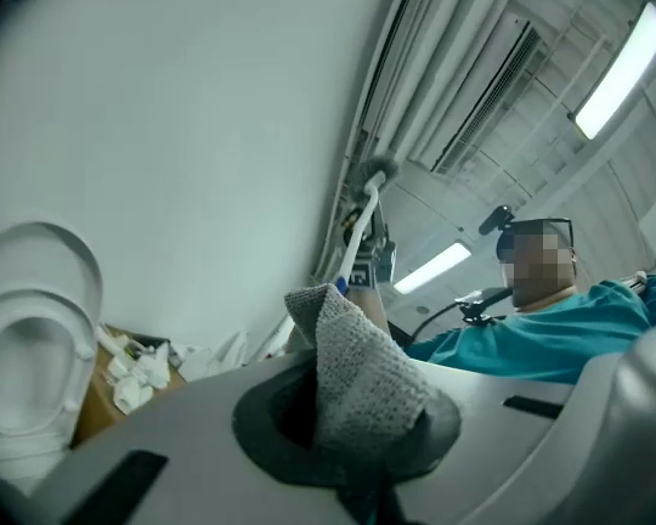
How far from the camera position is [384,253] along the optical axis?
37.7 centimetres

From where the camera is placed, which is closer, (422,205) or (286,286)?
(422,205)

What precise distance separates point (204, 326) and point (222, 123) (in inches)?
54.07

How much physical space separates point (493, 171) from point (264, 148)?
169.7cm

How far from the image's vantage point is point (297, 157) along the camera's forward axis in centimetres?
107.8

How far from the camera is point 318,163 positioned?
1.353 metres

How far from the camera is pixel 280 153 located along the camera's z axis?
3.044 ft

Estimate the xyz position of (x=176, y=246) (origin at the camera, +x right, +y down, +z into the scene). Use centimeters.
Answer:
(-67.9, -7.0, 69.2)

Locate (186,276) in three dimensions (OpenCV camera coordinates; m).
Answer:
(-0.752, 0.077, 0.841)

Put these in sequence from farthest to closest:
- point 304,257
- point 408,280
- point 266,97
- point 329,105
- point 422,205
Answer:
point 304,257 > point 408,280 > point 422,205 > point 329,105 > point 266,97

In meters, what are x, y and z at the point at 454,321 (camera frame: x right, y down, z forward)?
(2.020, 0.958, 2.486)

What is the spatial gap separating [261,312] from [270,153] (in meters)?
2.079

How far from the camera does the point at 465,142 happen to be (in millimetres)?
955

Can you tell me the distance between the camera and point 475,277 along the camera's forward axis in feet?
5.937

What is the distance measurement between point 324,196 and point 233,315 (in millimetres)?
1522

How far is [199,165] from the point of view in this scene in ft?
1.891

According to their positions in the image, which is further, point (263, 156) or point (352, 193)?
point (263, 156)

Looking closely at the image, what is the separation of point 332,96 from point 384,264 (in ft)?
3.832

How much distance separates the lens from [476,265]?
1.703 metres

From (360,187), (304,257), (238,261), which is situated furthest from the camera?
(304,257)

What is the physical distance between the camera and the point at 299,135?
37.40 inches

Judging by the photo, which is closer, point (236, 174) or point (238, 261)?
point (236, 174)

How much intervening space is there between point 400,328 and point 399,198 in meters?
2.850
